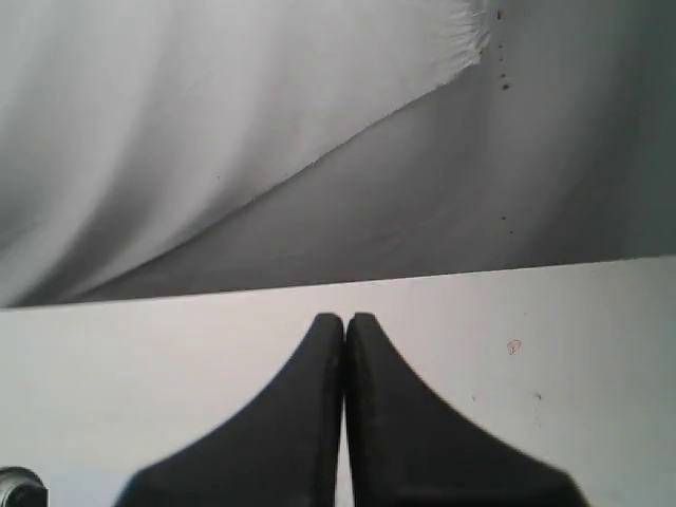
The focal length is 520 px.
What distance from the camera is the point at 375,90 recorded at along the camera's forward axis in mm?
836

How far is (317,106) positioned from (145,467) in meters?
0.578

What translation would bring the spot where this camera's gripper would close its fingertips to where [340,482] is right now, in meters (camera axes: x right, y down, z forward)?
(0.002, 0.205, 0.381)

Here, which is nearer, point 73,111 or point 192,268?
point 73,111

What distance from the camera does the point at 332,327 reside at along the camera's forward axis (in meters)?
0.107

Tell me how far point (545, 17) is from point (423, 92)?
7.79 inches

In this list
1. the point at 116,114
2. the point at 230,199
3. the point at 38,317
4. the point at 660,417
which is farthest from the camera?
the point at 230,199

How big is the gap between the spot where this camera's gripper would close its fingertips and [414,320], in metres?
0.539

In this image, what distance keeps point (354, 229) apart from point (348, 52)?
346mm

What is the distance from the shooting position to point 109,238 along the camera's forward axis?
1102mm

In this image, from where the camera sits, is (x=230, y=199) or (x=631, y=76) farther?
(x=230, y=199)

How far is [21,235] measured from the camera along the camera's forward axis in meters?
1.112

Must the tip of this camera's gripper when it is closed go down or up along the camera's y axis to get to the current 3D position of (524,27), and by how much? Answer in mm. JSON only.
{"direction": "up", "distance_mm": 330}

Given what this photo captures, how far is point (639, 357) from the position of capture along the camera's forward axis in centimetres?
53.2

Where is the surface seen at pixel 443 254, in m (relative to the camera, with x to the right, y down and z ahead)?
(0.209, 0.042, 1.026)

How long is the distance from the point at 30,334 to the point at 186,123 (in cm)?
41.8

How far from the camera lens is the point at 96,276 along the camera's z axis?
3.868 ft

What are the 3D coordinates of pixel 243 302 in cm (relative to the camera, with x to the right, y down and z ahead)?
(-13.6, 10.2, 75.7)

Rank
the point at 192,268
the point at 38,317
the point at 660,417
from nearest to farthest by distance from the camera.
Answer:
the point at 660,417, the point at 38,317, the point at 192,268

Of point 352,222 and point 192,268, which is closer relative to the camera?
point 352,222

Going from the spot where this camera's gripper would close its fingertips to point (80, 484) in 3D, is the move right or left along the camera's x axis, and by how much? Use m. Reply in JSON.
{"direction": "left", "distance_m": 0.271}

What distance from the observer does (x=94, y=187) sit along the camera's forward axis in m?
1.010

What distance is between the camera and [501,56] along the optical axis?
786 mm

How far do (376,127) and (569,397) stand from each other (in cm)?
52.4

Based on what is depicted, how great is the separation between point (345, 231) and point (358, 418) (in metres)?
0.939

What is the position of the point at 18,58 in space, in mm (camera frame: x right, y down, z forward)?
(-527, -288, 870)

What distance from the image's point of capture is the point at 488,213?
95.7 cm
